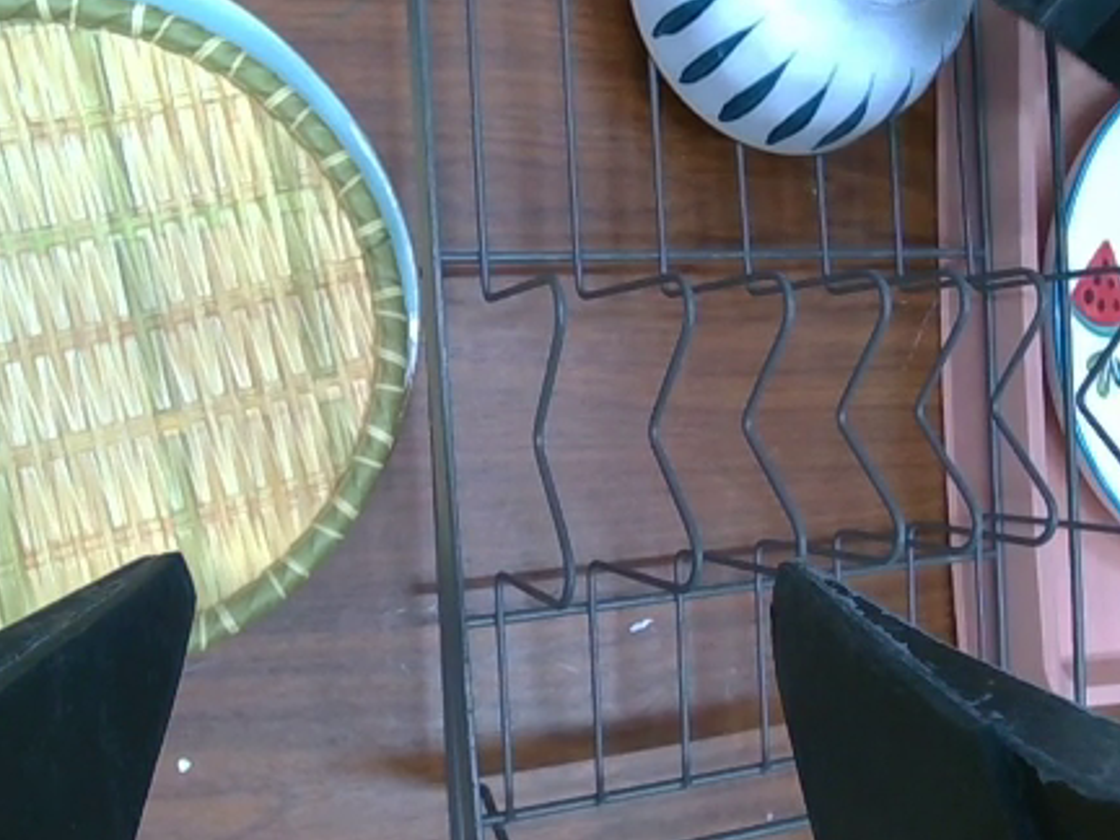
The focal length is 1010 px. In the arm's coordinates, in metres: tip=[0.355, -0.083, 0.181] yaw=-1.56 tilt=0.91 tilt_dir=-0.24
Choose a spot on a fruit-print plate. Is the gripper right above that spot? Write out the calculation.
Fruit-print plate: pixel (1105, 359)
Spot straight below the gripper: (338, 513)
Error right in the image ≈ 0.284 m
Error up in the image ≈ 0.053 m
Image right, in the arm's axes = (cos(yaw), sin(yaw)) = (cos(-1.56), sin(-1.56)) = (0.011, -1.000)
Image up, in the arm's axes = (-sin(yaw), cos(yaw)) = (1.000, 0.011)
Move = error right * image right + error up * image up = 0.284 * (0.011, -1.000) + 0.053 * (1.000, 0.011) = (0.056, -0.283) m
Goal = tip + move = (0.355, -0.083) + (0.056, -0.283) = (0.411, -0.366) m
Length of the move = sqrt(0.056^2 + (-0.283)^2) = 0.288 m
Lined up (within 0.02 m)? 0.288 >= 0.02, so no
